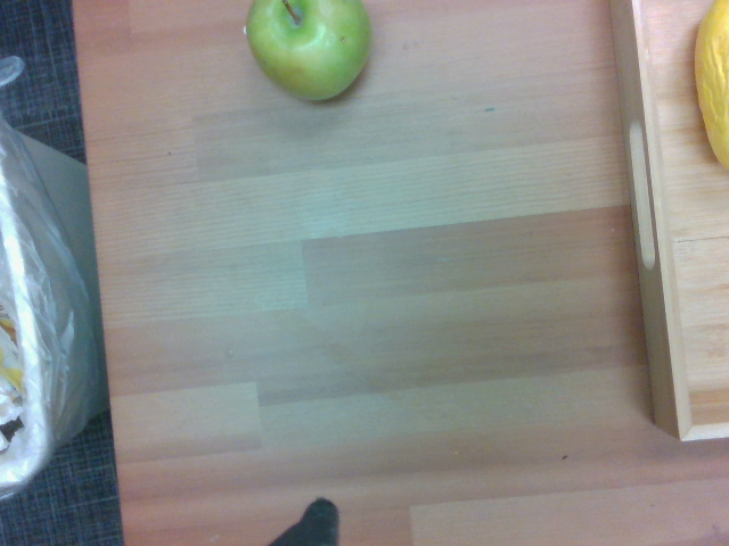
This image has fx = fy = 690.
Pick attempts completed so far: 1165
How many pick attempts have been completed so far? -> So far, 1165 pick attempts have been completed.
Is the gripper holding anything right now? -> No, nothing
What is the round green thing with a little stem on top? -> An apple
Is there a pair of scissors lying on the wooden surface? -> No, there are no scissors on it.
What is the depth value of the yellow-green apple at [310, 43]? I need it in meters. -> 0.398
